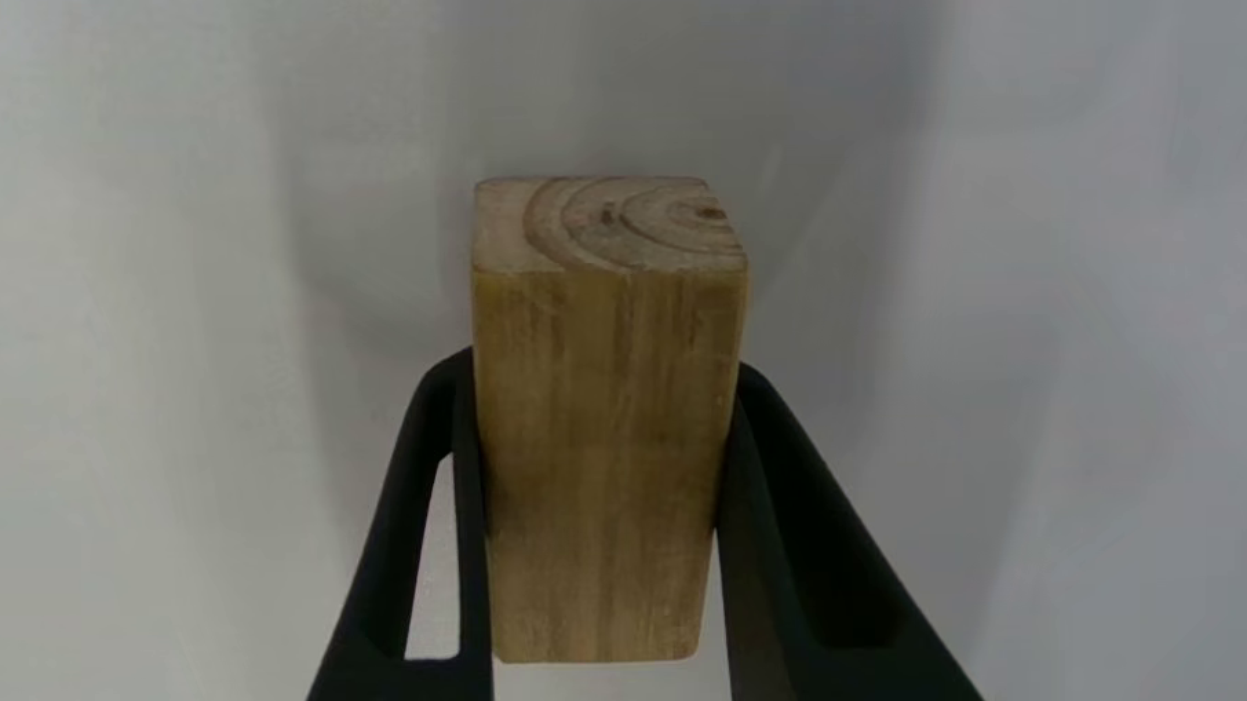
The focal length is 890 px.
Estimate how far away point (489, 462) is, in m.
0.104
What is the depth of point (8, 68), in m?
0.113
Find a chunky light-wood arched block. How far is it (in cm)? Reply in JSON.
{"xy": [606, 422], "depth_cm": 10.1}
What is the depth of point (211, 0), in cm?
10.9
